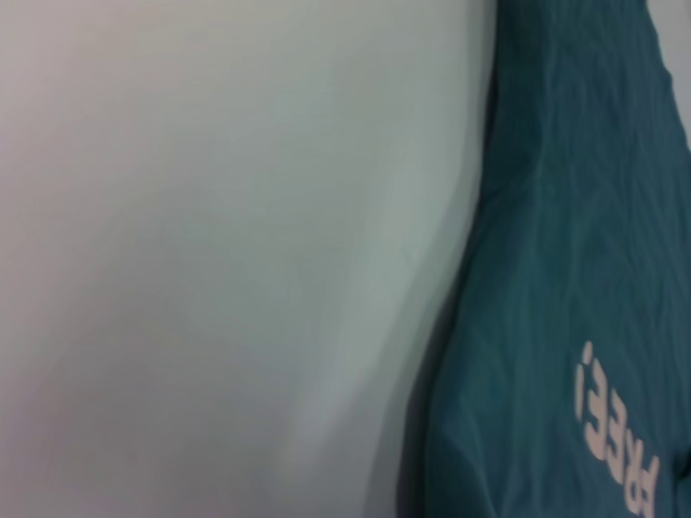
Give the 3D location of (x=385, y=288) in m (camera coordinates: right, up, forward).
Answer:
(0.015, -0.008, 0.210)

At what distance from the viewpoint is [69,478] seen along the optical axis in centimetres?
11.5

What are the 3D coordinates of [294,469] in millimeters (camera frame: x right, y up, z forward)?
(-11, -51, 163)

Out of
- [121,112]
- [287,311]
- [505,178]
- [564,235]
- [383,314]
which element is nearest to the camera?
[121,112]

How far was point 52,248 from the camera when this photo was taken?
0.386 feet

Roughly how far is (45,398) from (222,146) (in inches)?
2.79

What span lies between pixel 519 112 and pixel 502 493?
15.9 centimetres

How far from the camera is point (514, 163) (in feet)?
0.928

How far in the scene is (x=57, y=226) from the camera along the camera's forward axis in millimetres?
119

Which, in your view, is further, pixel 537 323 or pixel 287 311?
pixel 537 323

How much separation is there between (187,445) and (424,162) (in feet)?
0.476

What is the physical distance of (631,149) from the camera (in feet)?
1.746

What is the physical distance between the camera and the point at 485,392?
233 millimetres

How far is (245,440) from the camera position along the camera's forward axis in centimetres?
15.1

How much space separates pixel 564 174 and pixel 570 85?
7.6cm

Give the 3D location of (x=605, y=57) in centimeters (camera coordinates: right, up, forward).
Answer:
(20.0, 15.5, 49.9)

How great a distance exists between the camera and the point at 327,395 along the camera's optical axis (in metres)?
0.179

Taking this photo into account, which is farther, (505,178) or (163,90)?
(505,178)

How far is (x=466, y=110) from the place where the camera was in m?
0.280

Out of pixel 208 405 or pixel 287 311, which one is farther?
pixel 287 311

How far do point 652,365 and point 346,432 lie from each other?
0.394 m

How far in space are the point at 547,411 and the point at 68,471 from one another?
23.9 centimetres

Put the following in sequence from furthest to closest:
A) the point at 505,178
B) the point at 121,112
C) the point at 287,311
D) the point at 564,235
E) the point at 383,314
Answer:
the point at 564,235
the point at 505,178
the point at 383,314
the point at 287,311
the point at 121,112
